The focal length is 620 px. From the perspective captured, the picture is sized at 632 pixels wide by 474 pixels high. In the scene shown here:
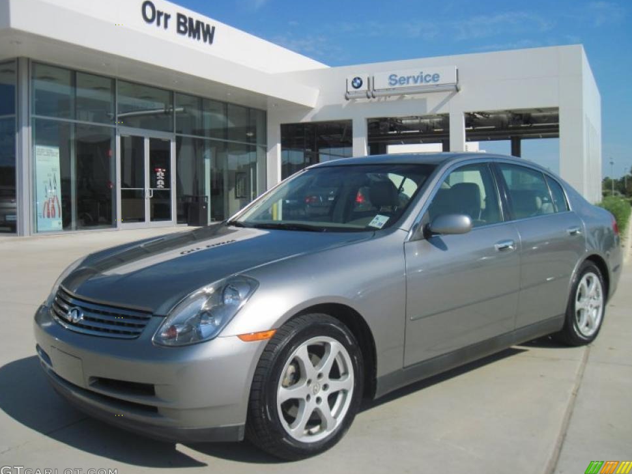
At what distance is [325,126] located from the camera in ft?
80.1

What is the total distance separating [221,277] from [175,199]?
16.7 m

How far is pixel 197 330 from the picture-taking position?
280cm

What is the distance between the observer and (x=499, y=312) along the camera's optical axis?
413 centimetres

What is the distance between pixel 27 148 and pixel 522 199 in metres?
12.9

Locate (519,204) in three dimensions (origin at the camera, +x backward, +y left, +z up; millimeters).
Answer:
(-4648, -1530, 242)

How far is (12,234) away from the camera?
14648 millimetres

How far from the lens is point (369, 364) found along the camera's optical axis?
11.2 feet

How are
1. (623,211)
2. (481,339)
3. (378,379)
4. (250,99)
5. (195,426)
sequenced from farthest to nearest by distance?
1. (250,99)
2. (623,211)
3. (481,339)
4. (378,379)
5. (195,426)

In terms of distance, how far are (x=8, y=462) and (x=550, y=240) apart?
382 centimetres

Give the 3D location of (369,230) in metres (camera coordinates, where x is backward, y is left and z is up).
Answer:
(-3.72, -0.32, 0.04)

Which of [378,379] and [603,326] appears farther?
[603,326]

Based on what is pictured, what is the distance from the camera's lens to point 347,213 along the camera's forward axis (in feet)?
13.4

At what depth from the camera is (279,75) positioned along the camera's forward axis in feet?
78.2

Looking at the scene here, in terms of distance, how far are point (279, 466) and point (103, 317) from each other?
1128 millimetres

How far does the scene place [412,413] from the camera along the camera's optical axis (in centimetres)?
372

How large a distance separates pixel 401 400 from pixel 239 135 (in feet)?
64.0

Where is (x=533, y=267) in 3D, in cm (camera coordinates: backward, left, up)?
(-443, -156, -22)

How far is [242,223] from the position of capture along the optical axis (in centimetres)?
442

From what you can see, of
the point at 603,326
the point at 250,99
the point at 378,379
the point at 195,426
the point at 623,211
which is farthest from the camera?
the point at 250,99

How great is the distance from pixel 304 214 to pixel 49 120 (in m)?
12.8

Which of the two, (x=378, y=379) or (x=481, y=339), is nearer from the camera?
(x=378, y=379)

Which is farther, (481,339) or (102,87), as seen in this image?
(102,87)
